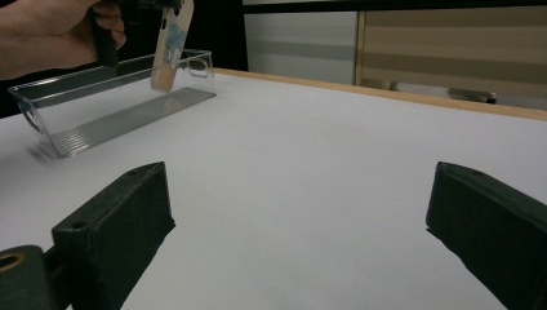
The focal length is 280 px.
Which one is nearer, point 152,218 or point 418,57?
point 152,218

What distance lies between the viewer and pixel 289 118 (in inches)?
15.16

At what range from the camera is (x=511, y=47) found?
3.581 ft

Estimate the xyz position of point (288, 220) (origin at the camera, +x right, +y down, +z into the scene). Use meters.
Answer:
(0.012, 0.051, 0.219)

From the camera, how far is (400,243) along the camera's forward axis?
19.1 centimetres

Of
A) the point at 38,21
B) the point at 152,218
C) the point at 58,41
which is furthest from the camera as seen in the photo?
the point at 58,41

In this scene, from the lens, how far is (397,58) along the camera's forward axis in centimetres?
136.0

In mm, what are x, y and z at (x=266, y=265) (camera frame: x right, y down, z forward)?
(-4, 73, 186)

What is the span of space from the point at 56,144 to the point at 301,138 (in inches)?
11.25

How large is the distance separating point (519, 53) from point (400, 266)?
1351 millimetres

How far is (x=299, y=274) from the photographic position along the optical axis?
0.582 feet

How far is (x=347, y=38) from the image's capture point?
4.685ft

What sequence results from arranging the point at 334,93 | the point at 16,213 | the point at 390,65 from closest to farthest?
the point at 16,213
the point at 334,93
the point at 390,65

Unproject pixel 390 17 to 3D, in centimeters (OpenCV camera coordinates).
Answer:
(54.4, -63.6, 129.2)

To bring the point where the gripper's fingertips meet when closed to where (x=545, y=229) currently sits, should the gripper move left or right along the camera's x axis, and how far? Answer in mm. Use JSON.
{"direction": "right", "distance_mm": 50}

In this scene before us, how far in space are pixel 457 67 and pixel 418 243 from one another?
1343 mm

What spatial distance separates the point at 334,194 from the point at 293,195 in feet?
0.116

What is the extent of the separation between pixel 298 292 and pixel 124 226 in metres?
0.130

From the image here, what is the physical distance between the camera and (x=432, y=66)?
1.288 metres

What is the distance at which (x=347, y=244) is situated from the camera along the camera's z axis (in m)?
0.195

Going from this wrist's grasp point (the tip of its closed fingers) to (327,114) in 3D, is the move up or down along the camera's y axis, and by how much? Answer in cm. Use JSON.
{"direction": "up", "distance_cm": 6.2}

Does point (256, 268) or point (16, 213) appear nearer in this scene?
point (256, 268)

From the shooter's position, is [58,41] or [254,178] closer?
[254,178]

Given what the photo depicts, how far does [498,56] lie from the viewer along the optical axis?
1129 millimetres

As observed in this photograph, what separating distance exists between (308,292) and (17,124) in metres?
0.525

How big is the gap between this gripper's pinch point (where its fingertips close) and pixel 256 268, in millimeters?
101

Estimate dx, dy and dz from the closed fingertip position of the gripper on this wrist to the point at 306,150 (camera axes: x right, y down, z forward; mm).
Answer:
(28, -11, 195)
